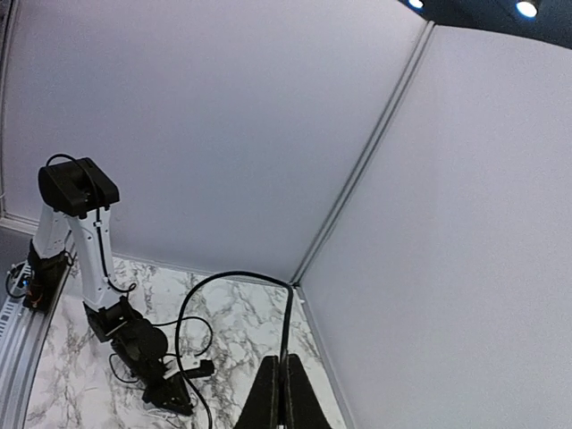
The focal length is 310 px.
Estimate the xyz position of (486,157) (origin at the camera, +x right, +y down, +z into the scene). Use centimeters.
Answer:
(41.5, -10.9, 51.4)

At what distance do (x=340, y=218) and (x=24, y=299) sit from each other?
0.909 meters

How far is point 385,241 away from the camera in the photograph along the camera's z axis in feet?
2.433

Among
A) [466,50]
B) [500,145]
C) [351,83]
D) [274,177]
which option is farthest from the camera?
[274,177]

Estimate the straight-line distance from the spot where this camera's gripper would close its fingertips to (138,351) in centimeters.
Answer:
44.4

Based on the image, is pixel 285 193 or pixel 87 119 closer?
pixel 87 119

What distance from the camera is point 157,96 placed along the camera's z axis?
66.7 centimetres

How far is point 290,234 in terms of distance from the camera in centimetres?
98.8

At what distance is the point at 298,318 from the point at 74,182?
28.70 inches

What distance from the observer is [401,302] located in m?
0.640

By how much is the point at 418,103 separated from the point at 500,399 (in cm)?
70.9

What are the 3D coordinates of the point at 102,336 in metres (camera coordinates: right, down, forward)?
(-0.309, 0.217, 0.449)

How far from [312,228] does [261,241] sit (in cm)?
17.0

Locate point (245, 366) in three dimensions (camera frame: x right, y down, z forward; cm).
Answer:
(-8.1, 37.5, 68.2)

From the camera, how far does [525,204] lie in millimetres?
418

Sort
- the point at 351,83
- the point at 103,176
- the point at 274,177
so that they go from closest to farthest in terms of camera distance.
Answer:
the point at 103,176 < the point at 351,83 < the point at 274,177

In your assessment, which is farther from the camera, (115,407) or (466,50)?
(466,50)

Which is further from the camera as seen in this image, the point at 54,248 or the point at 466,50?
the point at 466,50

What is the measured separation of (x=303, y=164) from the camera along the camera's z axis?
0.862 metres

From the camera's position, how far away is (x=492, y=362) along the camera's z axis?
0.398 meters

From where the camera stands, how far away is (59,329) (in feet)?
1.738

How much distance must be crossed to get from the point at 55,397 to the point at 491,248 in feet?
2.839

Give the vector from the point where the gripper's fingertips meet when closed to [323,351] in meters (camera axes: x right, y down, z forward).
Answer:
(0.129, 0.349, 0.727)

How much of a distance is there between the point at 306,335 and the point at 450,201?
0.550 meters

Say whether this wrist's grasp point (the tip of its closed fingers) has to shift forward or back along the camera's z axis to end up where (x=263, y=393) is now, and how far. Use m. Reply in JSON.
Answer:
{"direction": "back", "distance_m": 0.023}

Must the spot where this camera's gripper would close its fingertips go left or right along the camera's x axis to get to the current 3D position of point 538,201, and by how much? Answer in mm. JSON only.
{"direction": "right", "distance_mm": 441}

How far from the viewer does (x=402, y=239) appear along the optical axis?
0.689m
